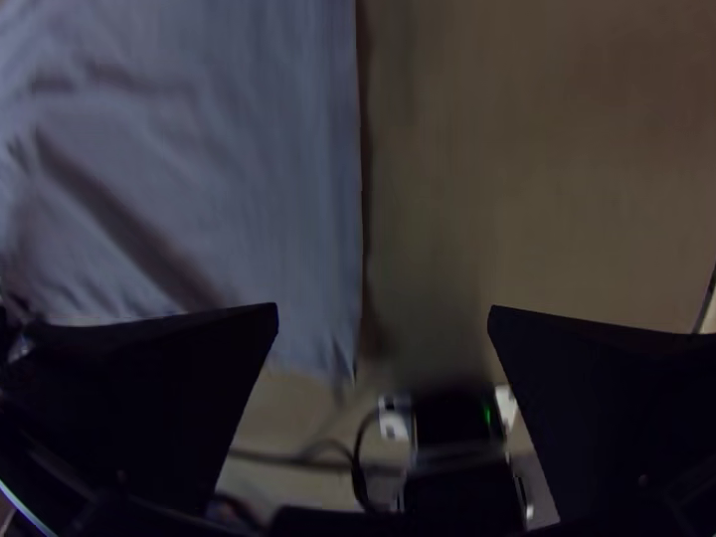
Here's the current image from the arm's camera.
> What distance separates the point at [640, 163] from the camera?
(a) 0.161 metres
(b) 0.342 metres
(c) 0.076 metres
a
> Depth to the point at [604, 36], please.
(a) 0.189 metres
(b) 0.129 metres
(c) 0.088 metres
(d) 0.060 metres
b
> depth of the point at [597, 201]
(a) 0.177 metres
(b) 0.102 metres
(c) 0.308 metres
a
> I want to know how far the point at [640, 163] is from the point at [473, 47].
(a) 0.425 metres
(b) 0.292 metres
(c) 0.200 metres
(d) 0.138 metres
d
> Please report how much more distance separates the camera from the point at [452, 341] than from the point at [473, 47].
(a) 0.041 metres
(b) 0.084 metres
b
